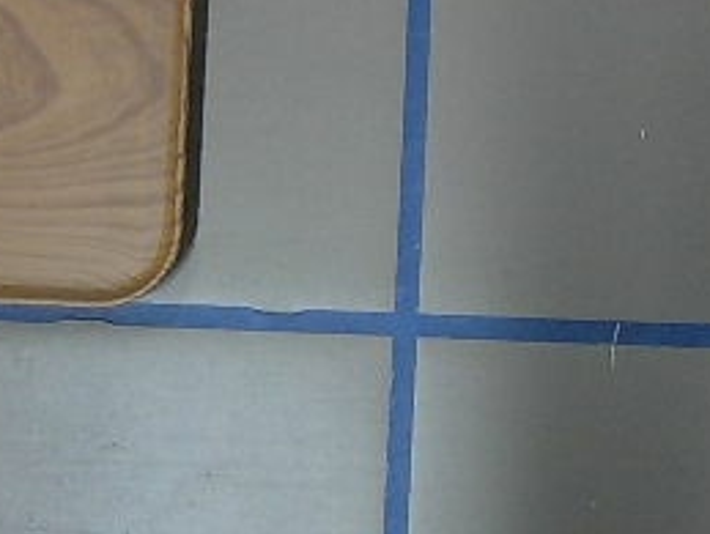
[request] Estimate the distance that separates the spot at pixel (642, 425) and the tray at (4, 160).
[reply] 11.4 inches
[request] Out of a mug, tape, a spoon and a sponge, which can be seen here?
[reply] Tape
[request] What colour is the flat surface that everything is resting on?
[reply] Gray
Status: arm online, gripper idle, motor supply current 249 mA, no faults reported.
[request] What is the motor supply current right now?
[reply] The motor supply current is 249 mA.
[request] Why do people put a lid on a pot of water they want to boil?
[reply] To trap heat
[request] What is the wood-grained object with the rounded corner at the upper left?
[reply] Tray
